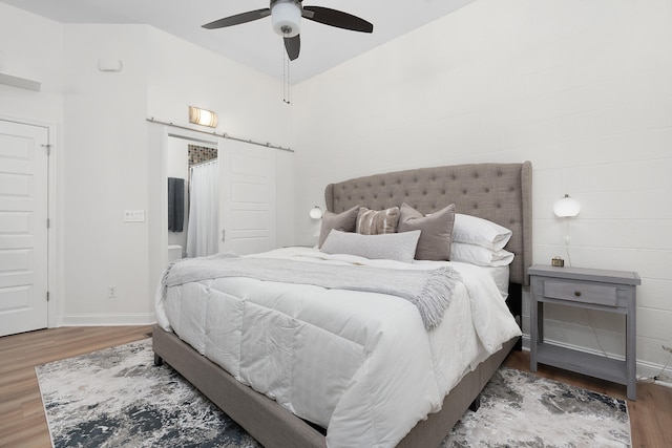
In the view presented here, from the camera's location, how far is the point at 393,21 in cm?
313

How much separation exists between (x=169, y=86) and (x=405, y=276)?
10.9ft

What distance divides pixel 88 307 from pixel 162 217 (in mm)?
1147

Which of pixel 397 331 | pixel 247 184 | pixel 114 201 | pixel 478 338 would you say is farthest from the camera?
pixel 247 184

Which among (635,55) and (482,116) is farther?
(482,116)

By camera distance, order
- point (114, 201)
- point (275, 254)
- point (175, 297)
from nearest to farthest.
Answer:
point (175, 297)
point (275, 254)
point (114, 201)

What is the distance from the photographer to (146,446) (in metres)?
1.48

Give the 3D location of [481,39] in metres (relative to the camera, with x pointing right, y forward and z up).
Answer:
(1.26, 2.83, 1.61)

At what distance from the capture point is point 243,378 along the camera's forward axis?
149 centimetres

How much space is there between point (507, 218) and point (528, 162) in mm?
460

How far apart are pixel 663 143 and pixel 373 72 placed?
8.43 ft

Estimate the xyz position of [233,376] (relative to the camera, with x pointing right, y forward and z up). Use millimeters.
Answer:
(-489, 1552, -727)

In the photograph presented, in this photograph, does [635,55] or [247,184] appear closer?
[635,55]

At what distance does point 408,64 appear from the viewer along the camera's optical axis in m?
3.32

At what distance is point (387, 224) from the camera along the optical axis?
2.67 m

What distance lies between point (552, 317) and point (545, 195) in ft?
3.08

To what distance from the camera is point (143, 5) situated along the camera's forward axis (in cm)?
298

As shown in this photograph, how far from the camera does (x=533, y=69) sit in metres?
2.56

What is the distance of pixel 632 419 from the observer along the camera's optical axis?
168cm

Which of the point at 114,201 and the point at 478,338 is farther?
the point at 114,201

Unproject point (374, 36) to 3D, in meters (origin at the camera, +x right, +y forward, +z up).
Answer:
(0.40, 3.38, 1.95)

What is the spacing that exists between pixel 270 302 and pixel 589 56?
2.75 m

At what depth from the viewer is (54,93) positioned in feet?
10.5
